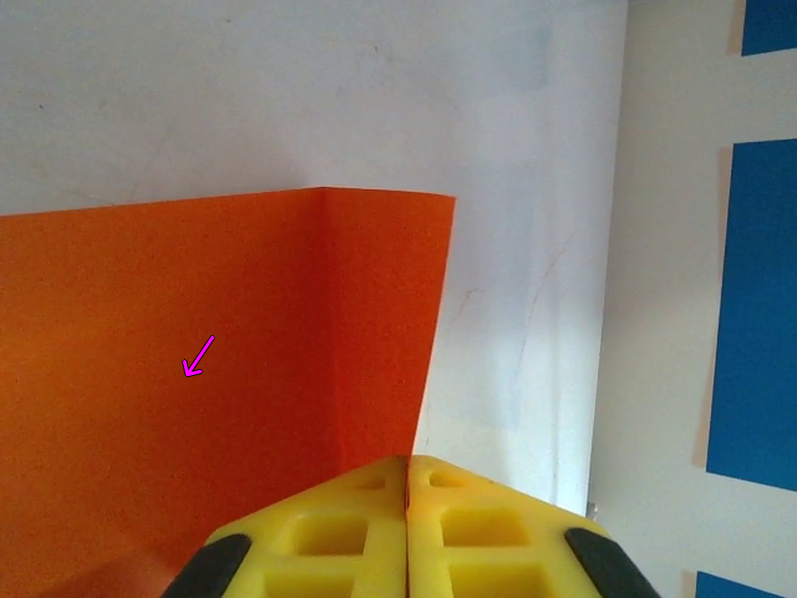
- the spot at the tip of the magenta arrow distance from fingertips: 58 millimetres
